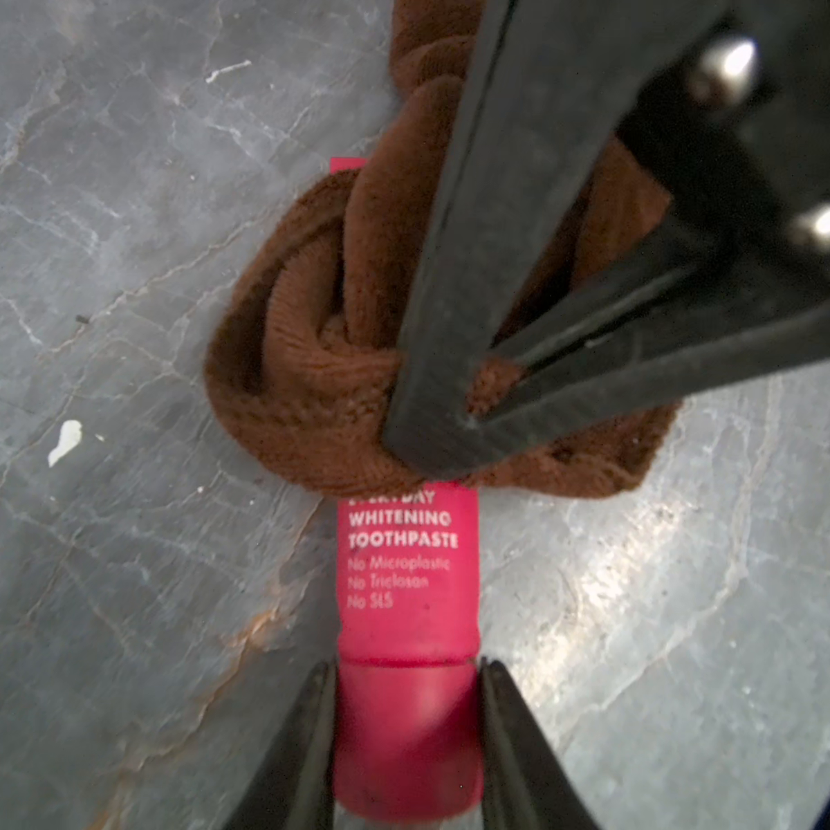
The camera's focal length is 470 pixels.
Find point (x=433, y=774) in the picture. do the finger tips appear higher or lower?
In the picture, the finger tips appear higher than point (x=433, y=774).
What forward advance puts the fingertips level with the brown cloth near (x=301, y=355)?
Close to 1.8 centimetres.
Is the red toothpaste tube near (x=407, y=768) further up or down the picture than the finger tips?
In the picture, the red toothpaste tube near (x=407, y=768) appears further down.
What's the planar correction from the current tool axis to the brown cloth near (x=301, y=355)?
Go 1.9 centimetres left and 5.9 centimetres up.
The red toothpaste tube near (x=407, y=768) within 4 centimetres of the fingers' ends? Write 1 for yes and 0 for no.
1
